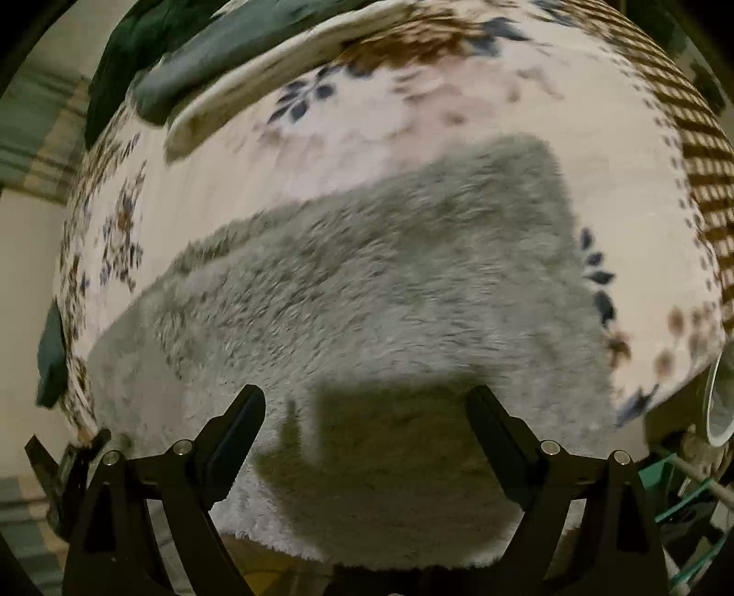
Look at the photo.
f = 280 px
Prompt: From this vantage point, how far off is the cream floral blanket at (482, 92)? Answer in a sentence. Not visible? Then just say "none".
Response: It's roughly 0.168 m from the lens.

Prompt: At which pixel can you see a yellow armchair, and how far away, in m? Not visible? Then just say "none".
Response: none

